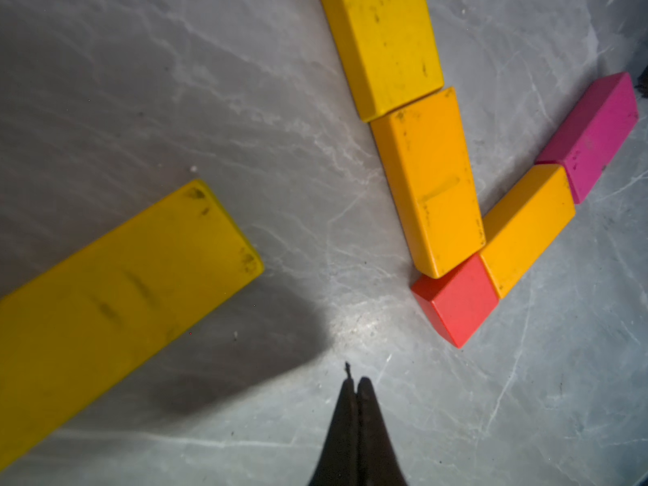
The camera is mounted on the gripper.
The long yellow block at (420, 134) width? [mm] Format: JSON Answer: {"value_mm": 32}
